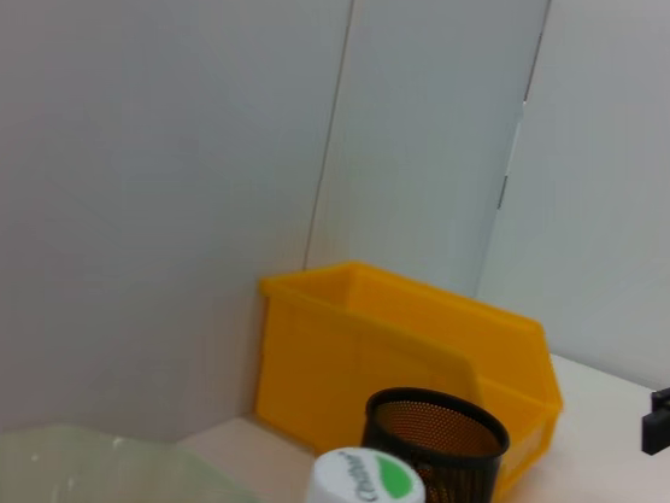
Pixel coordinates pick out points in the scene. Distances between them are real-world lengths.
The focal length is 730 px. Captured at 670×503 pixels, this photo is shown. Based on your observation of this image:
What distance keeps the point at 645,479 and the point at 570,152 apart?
40.6 centimetres

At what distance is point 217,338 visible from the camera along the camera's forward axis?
55.8cm

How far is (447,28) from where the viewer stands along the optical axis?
0.70 m

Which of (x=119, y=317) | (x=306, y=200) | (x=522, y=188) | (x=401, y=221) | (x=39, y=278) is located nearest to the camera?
(x=39, y=278)

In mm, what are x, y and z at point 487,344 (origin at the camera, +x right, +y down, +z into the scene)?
(126, 77, 608)

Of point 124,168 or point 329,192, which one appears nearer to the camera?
point 124,168

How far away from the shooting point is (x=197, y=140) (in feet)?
1.58

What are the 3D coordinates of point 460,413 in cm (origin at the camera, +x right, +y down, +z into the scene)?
(7.7, 9.9, 45.1)

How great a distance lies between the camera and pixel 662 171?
2.732ft

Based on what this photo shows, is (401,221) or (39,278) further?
(401,221)

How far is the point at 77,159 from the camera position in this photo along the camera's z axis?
0.41 meters

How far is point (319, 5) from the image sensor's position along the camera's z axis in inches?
21.46

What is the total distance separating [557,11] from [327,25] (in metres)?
0.43

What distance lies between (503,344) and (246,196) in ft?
0.79

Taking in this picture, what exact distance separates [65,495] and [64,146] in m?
0.19

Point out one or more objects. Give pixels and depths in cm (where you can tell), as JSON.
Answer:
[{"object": "bin", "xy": [377, 347], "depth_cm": 52.0}, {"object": "pen holder", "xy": [438, 445]}, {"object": "bottle cap", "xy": [364, 492], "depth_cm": 19.0}]

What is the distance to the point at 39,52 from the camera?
378 mm

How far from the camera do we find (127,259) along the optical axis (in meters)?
0.46
